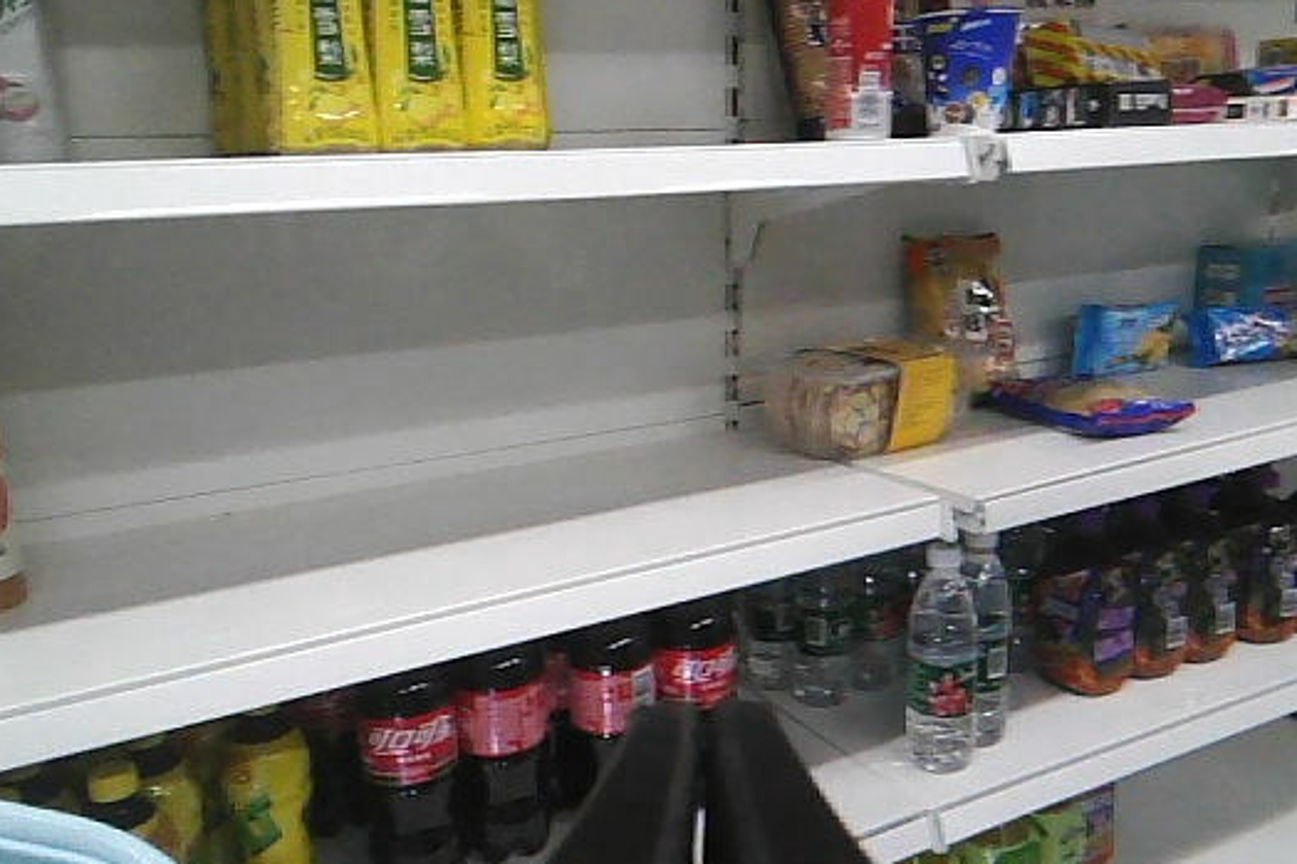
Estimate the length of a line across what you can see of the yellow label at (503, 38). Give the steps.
Physical span ≈ 5.5 cm
Edge pixels: (461, 41), (540, 37)
Apparent span = sqrt((540 - 461)^2 + (41 - 37)^2) = 79 px
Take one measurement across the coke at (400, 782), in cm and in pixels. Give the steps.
Physical span ≈ 6.5 cm
Edge pixels: (370, 786), (454, 777)
Apparent span = sqrt((454 - 370)^2 + (786 - 777)^2) = 84 px
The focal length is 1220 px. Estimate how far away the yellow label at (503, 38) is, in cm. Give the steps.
Distance = focal length * physical span / apparent span = 1220 * 5.5 / 79 = 84.9 cm
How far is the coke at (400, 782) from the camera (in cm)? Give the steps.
Distance = focal length * physical span / apparent span = 1220 * 6.5 / 84 = 94.4 cm
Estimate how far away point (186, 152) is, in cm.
96.2
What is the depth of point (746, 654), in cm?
137.9
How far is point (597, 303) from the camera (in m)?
1.190
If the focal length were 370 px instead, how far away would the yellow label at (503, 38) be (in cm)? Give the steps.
Distance = focal length * physical span / apparent span = 370 * 5.5 / 79 = 25.8 cm
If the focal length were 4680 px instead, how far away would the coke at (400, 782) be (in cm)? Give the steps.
Distance = focal length * physical span / apparent span = 4680 * 6.5 / 84 = 362.1 cm
